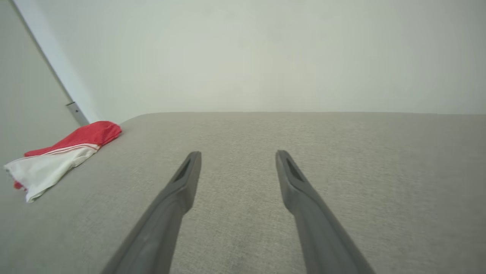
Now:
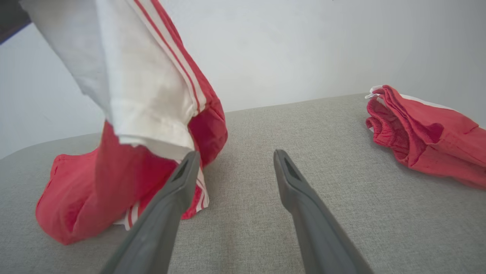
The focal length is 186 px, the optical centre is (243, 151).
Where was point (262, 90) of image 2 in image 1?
[400, 86]
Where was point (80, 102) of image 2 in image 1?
[195, 84]
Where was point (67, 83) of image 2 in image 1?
[188, 64]
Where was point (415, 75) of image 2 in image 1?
out of view
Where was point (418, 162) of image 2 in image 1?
out of view
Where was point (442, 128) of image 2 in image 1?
out of view
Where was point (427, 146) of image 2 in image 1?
out of view
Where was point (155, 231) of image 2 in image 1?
on the gripper
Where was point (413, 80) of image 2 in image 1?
out of view
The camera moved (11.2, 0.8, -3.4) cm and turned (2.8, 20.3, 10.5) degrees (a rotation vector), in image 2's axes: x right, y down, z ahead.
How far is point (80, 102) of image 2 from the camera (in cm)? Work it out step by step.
Match in image 1: (195, 84)
Lens distortion: too large to triangulate
Depth ~ 59.4 cm
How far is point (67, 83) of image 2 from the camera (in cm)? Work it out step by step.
Match in image 1: (188, 64)
Lens distortion: too large to triangulate
Depth ~ 56.1 cm
